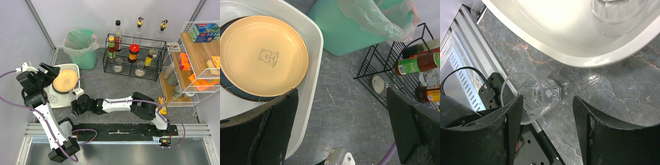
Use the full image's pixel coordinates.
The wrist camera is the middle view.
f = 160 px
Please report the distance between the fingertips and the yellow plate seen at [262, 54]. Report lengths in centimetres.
31.4 centimetres.
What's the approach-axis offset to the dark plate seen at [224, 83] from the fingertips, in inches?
4.0 inches.
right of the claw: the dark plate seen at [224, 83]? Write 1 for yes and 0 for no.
0
